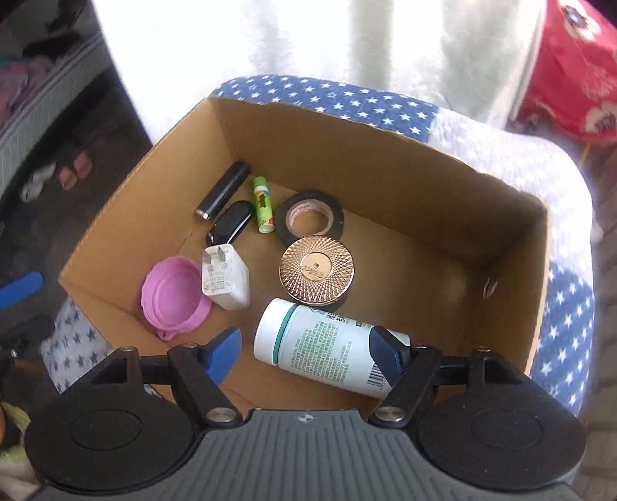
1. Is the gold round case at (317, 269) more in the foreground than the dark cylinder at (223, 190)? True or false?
true
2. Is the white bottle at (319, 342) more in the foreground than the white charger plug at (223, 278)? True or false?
true
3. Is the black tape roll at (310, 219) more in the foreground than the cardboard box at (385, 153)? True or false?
false
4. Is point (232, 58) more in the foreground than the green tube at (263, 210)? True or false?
false
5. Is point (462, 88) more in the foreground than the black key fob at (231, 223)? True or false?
false
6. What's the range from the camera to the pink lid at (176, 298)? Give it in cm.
28.3
